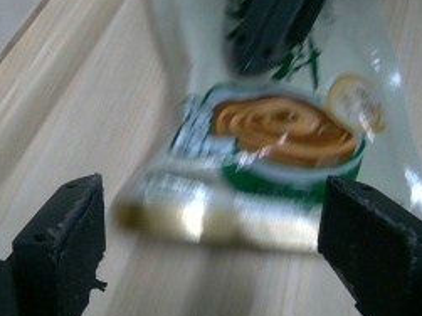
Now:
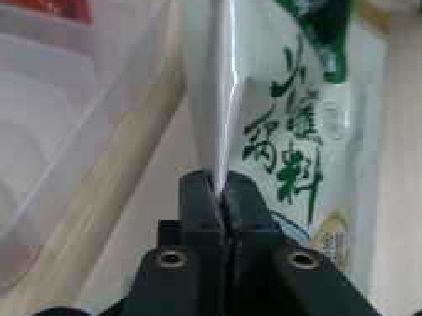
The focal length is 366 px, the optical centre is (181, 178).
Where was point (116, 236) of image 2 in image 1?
[47, 130]
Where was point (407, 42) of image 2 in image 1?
out of view
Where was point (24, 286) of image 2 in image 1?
out of view
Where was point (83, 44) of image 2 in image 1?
out of view
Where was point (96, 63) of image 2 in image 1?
out of view
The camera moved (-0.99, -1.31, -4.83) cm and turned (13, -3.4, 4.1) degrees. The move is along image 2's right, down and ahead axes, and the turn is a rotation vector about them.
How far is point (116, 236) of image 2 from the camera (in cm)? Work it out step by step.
Match in image 1: (47, 130)
Lens distortion: small
Without the rotation = (47, 130) rotated by (-13, 3.4, -4.1) degrees = (71, 222)
Parallax in x = 71 − 116 = -45 px
Pixels from centre = 71 − 181 = -110 px
Depth = (focal length × move right − pixels from centre × move ahead) ÷ parallax = (366 × (-0.99) − (-110) × (-4.83)) ÷ (-45) = (-362.34 − 531.3) ÷ (-45) = -893.64 ÷ (-45) = 19.9 cm
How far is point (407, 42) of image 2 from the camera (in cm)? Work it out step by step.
Match in image 1: out of view, so can't triangulate
Depth ≈ 30.5 cm
